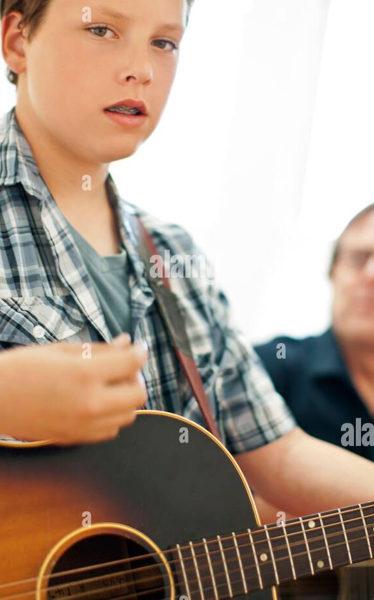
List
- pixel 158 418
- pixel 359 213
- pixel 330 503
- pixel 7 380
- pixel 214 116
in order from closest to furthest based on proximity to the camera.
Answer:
pixel 7 380 → pixel 158 418 → pixel 330 503 → pixel 214 116 → pixel 359 213

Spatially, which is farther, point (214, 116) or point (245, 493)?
point (214, 116)

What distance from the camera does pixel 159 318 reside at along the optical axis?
1072mm

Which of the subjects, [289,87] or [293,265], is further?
[293,265]

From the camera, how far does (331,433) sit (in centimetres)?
160

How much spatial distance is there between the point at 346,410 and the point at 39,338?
97 cm

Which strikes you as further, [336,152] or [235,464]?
[336,152]

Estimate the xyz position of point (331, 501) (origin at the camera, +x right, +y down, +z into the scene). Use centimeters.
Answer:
(22, 31, 107)

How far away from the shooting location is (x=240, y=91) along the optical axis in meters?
1.43

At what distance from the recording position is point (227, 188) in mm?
1532

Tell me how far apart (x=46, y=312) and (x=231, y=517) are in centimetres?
36

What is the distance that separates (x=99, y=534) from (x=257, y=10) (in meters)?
1.01

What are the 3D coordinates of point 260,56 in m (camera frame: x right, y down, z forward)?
(0.15, -0.49, 1.40)

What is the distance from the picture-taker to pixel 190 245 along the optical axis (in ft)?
3.91

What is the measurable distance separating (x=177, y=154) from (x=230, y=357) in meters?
0.40

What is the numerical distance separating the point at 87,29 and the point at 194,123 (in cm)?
43

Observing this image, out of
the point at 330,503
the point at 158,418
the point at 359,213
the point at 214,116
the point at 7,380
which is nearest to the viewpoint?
the point at 7,380

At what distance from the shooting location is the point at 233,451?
112 centimetres

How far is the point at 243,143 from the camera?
4.87 feet

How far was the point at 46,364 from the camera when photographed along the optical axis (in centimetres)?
73

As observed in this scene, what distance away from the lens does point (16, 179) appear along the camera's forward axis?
0.95 metres

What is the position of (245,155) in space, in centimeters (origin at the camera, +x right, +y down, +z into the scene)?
(13, -32, 151)

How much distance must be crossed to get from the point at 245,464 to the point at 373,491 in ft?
0.67
